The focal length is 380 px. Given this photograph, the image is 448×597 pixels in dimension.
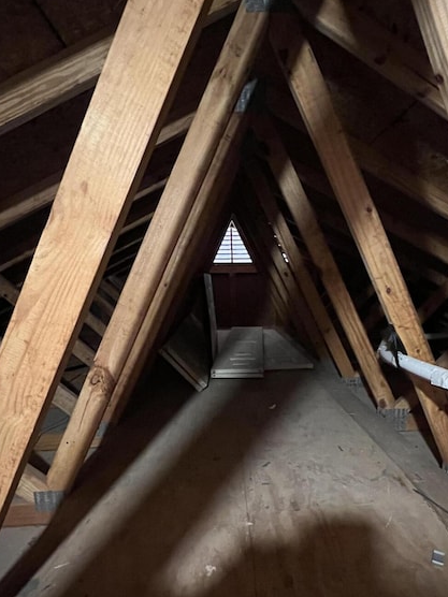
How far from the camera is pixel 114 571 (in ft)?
4.28

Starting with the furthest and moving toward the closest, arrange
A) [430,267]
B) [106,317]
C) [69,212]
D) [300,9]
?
[106,317] > [430,267] > [300,9] > [69,212]

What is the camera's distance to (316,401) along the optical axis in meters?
3.14

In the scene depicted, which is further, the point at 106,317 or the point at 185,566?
the point at 106,317

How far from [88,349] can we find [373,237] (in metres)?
2.84

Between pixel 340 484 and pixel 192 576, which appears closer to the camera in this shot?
pixel 192 576

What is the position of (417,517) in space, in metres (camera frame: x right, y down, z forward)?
(0.83, 0.95, 1.45)

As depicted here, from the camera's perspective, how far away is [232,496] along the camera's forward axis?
173 cm

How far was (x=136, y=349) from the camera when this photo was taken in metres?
2.39

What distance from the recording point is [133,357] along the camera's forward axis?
239 centimetres

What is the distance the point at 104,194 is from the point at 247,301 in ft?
29.0

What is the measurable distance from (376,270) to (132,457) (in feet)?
5.76

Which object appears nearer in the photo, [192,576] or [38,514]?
[192,576]

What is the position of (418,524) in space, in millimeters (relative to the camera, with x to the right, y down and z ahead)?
(812, 946, 1393)

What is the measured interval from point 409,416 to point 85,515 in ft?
7.53

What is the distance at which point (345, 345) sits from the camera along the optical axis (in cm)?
491

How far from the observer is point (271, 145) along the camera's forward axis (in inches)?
107

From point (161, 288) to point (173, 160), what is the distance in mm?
1031

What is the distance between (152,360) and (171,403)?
591mm

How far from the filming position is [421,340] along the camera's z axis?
172cm

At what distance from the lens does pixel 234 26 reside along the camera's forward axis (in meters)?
1.63

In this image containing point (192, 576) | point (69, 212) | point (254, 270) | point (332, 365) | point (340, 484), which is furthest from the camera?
point (254, 270)

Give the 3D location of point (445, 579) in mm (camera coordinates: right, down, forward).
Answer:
(753, 957, 1096)
